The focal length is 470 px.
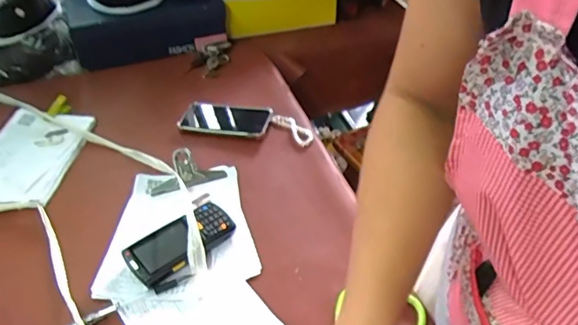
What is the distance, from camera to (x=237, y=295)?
1.966 ft

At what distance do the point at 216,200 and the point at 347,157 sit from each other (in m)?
0.49

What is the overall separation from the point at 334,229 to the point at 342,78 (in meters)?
0.61

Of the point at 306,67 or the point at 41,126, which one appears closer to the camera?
the point at 41,126

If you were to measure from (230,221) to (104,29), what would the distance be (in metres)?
0.61

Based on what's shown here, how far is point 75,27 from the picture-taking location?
1.01 metres

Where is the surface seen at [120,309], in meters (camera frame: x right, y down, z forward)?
(-0.209, 0.183, 0.584)

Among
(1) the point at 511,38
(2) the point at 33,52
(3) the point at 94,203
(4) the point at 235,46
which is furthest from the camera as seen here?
(4) the point at 235,46

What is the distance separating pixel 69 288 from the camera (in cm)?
62.6

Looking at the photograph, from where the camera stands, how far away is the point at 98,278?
2.014 ft

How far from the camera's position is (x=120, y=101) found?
1.06 m

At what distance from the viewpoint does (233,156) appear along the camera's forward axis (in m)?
0.78

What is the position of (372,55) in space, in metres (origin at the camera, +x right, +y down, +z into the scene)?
(0.215, -0.275, 1.210)

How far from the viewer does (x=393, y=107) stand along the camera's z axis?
0.39m

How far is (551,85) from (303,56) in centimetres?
98.6

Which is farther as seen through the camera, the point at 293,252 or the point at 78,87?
the point at 78,87

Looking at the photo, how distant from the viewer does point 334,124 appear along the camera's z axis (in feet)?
6.39

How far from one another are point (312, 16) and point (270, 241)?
74.5 centimetres

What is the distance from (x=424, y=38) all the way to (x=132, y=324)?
467 millimetres

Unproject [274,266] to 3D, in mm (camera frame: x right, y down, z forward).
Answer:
(-20, 140, 634)

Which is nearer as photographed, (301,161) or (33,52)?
(301,161)

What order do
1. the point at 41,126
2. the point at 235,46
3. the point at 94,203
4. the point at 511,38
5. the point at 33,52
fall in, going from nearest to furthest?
the point at 511,38
the point at 94,203
the point at 41,126
the point at 33,52
the point at 235,46

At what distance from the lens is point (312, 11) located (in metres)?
1.21
